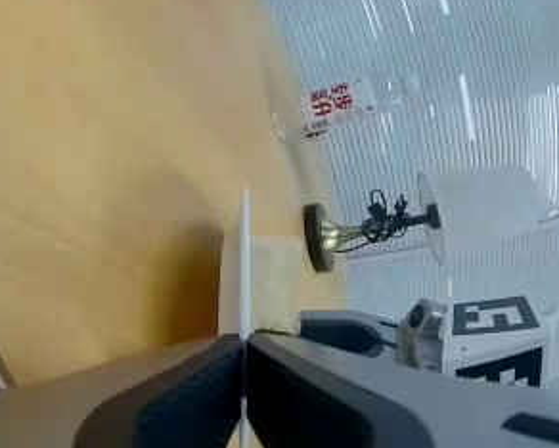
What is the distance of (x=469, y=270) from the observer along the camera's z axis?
1.10 m

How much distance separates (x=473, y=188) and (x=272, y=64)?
430mm

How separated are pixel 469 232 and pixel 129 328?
0.46 meters

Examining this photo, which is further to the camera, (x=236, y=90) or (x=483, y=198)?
(x=483, y=198)

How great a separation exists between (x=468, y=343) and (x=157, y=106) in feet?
0.87

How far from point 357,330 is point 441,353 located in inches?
2.81

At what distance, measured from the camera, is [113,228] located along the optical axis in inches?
5.36

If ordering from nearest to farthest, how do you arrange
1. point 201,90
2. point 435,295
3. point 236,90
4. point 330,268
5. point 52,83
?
1. point 52,83
2. point 201,90
3. point 236,90
4. point 330,268
5. point 435,295

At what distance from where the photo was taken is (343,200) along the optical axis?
106.2 cm

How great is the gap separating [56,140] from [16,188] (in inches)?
1.27

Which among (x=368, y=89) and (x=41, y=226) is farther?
(x=368, y=89)

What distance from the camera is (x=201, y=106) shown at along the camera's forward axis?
245mm

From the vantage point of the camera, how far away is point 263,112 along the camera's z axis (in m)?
0.41

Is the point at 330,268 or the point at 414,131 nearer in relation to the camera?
the point at 330,268

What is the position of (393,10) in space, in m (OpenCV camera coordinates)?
(0.381, -0.659, 0.755)

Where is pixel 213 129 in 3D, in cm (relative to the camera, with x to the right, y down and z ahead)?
(-6.2, -9.0, 25.9)

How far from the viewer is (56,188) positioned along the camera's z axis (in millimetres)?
106

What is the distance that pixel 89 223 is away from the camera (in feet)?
0.40

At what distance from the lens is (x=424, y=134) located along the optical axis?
916 mm

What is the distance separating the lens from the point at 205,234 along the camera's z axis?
21.8 centimetres

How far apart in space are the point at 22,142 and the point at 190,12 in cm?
24.9

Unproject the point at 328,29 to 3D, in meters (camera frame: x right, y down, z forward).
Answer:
(0.175, -0.624, 0.819)

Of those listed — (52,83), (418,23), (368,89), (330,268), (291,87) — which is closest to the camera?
(52,83)
